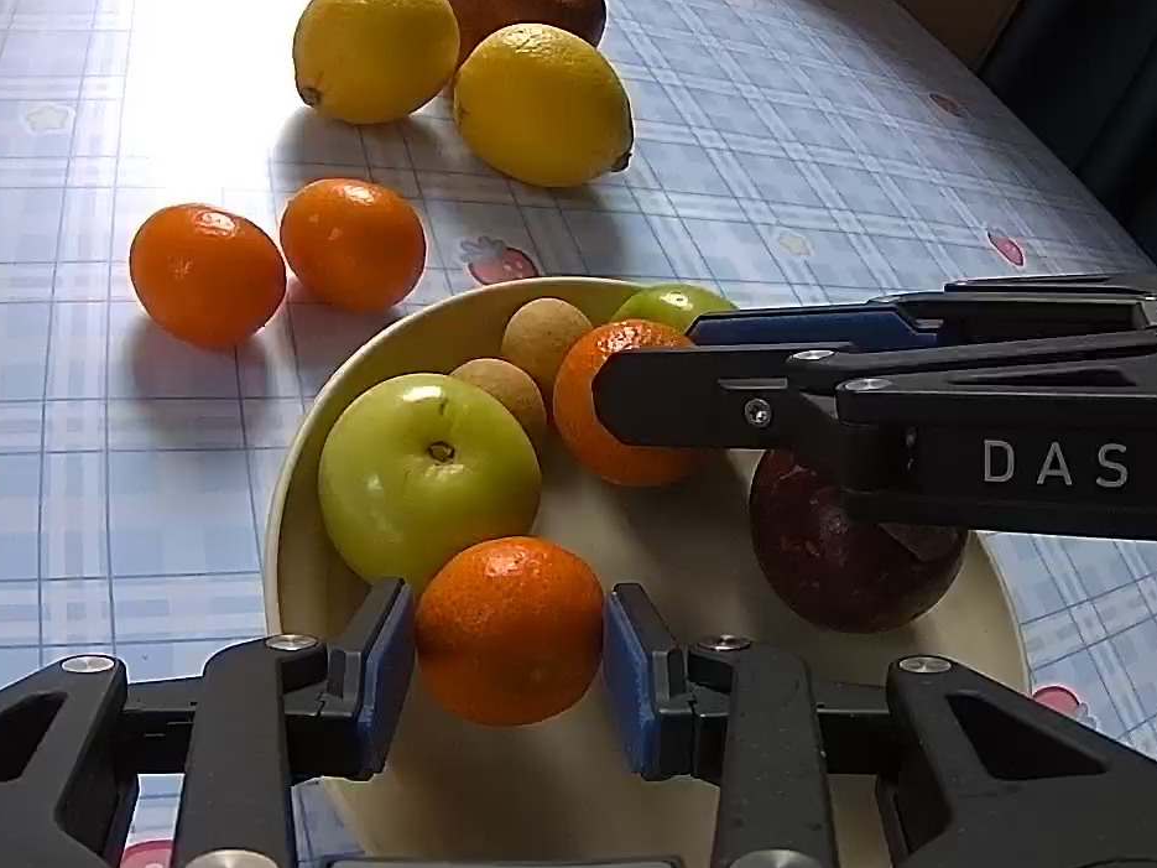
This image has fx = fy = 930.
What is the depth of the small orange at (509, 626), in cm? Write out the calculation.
Real size ≈ 3.0 cm
Opposite edges: (509, 538), (509, 726)
Size in the image = 726 - 538 = 188 px
Distance = focal length · real size / size in the image = 930 · 3.0 / 188 = 14.8 cm
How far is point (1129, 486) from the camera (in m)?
0.10
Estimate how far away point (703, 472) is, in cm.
24.6
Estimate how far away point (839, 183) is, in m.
0.41
